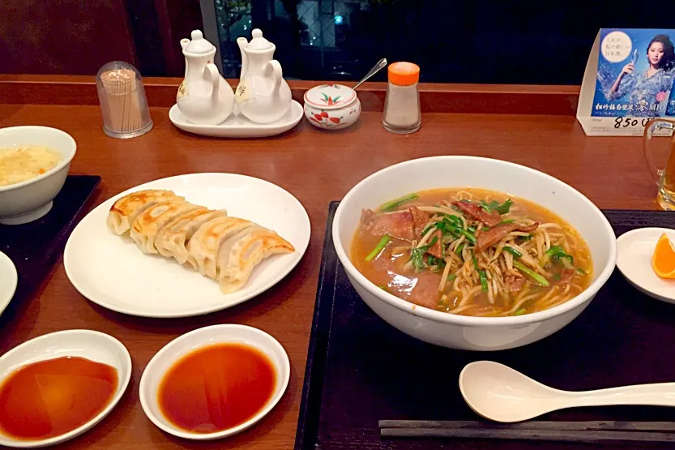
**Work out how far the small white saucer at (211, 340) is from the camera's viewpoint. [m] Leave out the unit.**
0.522

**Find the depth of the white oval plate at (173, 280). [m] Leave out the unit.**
0.591

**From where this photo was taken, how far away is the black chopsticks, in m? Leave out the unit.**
0.459

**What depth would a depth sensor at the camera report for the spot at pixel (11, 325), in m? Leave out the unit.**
0.543

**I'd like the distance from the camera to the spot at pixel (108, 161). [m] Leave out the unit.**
0.743

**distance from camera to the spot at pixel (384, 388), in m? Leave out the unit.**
0.489

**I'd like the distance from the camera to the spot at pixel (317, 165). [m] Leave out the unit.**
0.746

